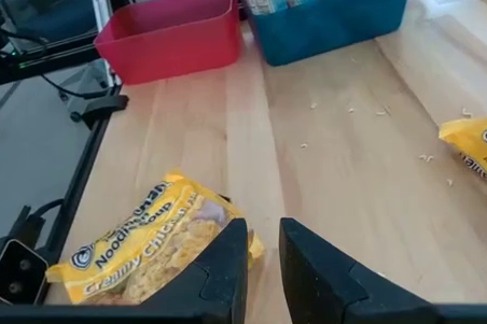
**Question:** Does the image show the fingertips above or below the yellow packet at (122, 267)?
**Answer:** The fingertips appear above the yellow packet at (122, 267) in the image.

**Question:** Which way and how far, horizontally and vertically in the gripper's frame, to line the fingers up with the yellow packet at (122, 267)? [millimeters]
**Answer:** Move 84mm to the left and 85mm down.

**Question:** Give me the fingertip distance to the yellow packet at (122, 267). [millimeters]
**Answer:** About 155mm from the yellow packet at (122, 267).

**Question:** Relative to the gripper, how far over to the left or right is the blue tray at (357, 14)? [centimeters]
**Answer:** From here, 13.0cm to the right.

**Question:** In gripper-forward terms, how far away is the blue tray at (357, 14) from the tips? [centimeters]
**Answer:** Around 34.1cm forward.

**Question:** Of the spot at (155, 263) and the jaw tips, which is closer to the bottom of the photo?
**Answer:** The spot at (155, 263) is closer to the bottom edge than the jaw tips.

